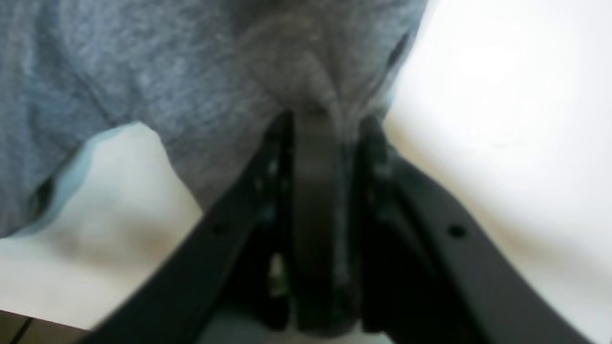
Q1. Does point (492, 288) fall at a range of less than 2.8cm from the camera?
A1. No.

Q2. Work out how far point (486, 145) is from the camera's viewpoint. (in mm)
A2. About 142mm.

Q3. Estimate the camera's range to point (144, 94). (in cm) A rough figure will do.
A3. It's 13cm away.

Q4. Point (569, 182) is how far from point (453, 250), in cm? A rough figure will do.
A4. Around 8cm.

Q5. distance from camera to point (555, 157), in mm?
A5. Its depth is about 139mm.

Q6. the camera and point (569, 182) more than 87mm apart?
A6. Yes.

